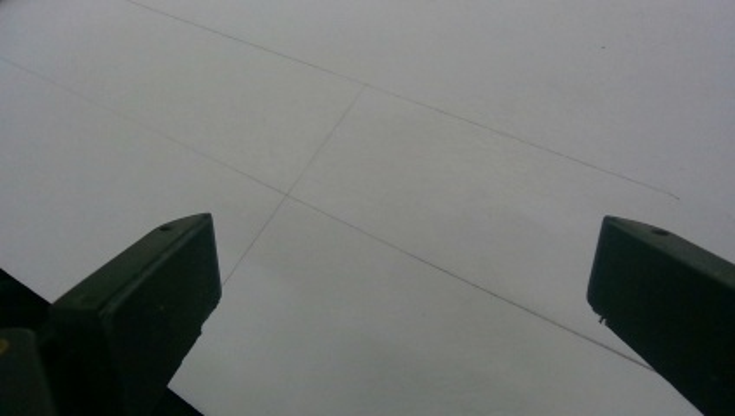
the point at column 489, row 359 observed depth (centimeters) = 17
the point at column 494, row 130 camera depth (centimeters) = 23
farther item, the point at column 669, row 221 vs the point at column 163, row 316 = point at column 669, row 221
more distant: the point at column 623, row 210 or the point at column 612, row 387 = point at column 623, row 210
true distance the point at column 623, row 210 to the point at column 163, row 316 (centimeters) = 22
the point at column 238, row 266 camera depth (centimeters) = 20
